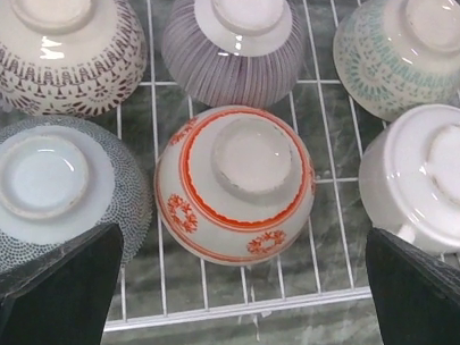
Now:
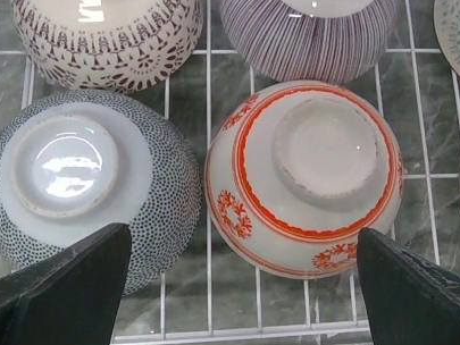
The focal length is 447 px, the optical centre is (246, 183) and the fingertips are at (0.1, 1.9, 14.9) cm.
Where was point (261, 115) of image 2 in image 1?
[201, 133]
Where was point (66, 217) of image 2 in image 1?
[46, 217]
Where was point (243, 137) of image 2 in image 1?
[187, 151]
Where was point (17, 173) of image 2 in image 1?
[2, 183]
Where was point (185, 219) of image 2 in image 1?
[141, 220]
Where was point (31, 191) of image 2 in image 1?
[14, 198]
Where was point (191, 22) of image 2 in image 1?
[138, 59]
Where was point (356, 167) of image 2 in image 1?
[276, 170]
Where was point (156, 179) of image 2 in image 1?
[117, 187]
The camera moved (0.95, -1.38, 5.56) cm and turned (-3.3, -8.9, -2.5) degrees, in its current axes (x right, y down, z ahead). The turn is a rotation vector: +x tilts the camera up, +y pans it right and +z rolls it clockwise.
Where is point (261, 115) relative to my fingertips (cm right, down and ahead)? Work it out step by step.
In image 1: (201, 133)
Lens distortion: small
With the camera's turn undone = (201, 133) rotated by (3.3, 8.9, 2.5) degrees = (273, 106)
Disparity in x = 273 - 261 = 12 px
Pixels from centre = 273 - 246 = 27 px
Depth = (focal length · move right - pixels from centre · move ahead) / disparity = (447 · 0.95 - 27 · 5.56) / 12 = (424.65 - 150.12) / 12 = 274.53 / 12 = 22.9 cm
Right of the camera = (x - centre x) · depth / focal length = (261 - 246) · 22.9 / 447 = 0.8 cm
Down from the camera = (y - centre y) · depth / focal length = (115 - 183) · 22.9 / 447 = -3.5 cm
From the fingertips = (right, down, depth) - fingertips = (0.8, -3.5, 22.9) - (0.1, 1.9, 14.9) = (0.7, -5.4, 8.0) cm
Between the fingers? no
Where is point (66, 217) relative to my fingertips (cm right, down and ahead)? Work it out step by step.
In image 1: (46, 217)
Lens distortion: small
With the camera's turn undone = (46, 217) rotated by (3.3, 8.9, 2.5) degrees = (124, 183)
Disparity in x = 124 - 66 = 58 px
Pixels from centre = 124 - 246 = -122 px
Depth = (focal length · move right - pixels from centre · move ahead) / disparity = (447 · 0.95 - (-122) · 5.56) / 58 = (424.65 - (-678.32)) / 58 = 1102.97 / 58 = 19.0 cm
Right of the camera = (x - centre x) · depth / focal length = (66 - 246) · 19.0 / 447 = -7.7 cm
Down from the camera = (y - centre y) · depth / focal length = (217 - 183) · 19.0 / 447 = 1.4 cm
From the fingertips = (right, down, depth) - fingertips = (-7.7, 1.4, 19.0) - (0.1, 1.9, 14.9) = (-7.8, -0.5, 4.1) cm
Between the fingers? no
